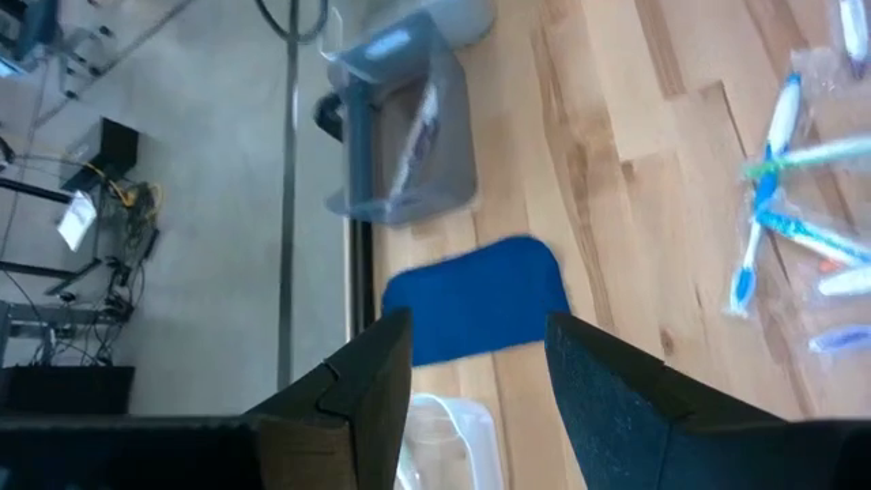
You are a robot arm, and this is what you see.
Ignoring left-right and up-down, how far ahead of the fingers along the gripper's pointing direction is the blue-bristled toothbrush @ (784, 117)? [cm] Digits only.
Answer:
23.4
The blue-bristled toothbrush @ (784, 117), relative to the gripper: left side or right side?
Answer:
right
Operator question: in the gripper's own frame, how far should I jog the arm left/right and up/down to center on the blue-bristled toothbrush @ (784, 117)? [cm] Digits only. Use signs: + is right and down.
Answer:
24.0, -3.7
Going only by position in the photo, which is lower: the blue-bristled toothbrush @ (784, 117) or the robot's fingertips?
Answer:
the robot's fingertips
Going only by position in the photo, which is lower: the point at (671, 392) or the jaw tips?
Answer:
the point at (671, 392)
